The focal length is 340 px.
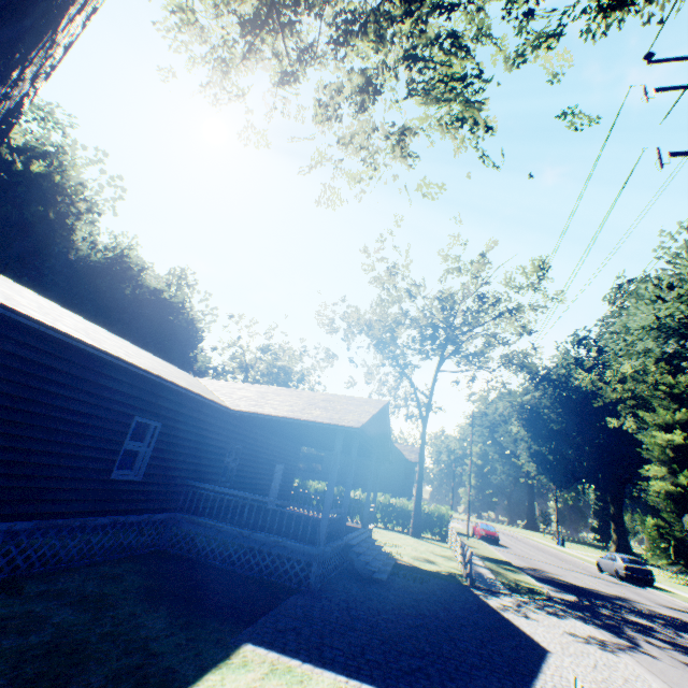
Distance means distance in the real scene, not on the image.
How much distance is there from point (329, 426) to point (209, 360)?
147 feet

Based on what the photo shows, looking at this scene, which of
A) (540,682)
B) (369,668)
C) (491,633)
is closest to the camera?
(369,668)

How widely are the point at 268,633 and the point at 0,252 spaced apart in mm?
39788

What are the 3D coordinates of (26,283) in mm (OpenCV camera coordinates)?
(-34369, -6571, 37219)

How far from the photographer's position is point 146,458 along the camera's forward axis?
384 inches

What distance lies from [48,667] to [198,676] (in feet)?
6.28

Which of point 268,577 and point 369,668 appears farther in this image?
point 268,577

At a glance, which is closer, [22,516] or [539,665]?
[22,516]

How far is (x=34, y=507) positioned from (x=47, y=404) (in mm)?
2110

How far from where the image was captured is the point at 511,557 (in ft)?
83.7

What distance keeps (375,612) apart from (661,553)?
119 ft

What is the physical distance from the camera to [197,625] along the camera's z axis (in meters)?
6.40

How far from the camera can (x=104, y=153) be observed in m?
38.0

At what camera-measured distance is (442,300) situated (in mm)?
25438

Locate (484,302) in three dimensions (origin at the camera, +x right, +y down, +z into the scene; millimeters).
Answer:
(10648, -3141, 26109)

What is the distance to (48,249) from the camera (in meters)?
38.0

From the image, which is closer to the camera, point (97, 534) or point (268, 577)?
point (268, 577)

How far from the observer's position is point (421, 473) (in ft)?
91.1

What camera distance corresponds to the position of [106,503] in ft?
28.3

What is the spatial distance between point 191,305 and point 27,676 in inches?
1913

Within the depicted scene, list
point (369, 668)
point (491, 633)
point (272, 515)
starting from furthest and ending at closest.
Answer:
point (272, 515)
point (491, 633)
point (369, 668)

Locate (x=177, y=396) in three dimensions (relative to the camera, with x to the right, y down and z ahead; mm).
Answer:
(-5171, 1623, 10711)

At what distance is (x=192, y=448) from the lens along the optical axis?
11.6 m
